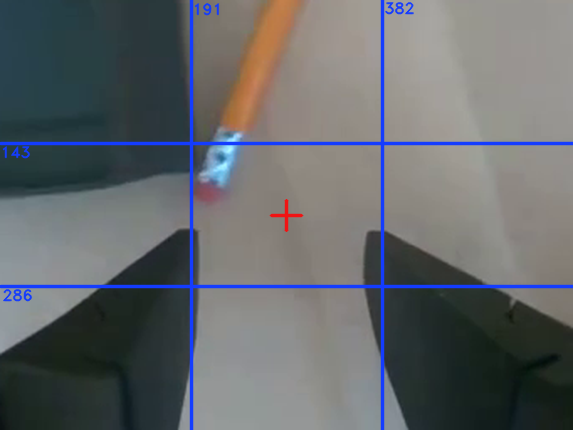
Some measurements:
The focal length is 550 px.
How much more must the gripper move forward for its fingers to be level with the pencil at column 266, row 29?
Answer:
42 mm
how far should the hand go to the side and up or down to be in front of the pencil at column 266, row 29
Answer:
left 3 mm, up 41 mm
